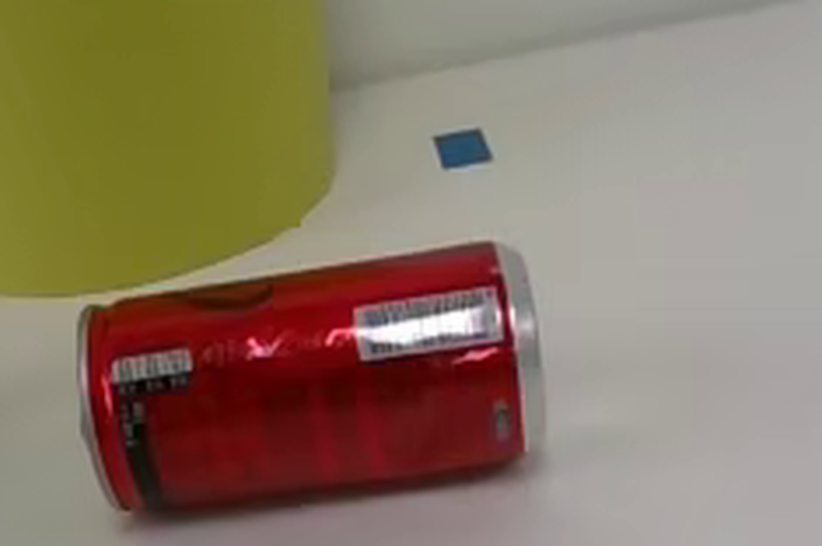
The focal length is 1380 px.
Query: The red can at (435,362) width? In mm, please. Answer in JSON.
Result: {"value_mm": 51}
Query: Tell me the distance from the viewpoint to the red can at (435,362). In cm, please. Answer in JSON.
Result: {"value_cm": 30.7}
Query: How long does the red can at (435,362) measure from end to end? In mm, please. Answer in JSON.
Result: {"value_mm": 103}
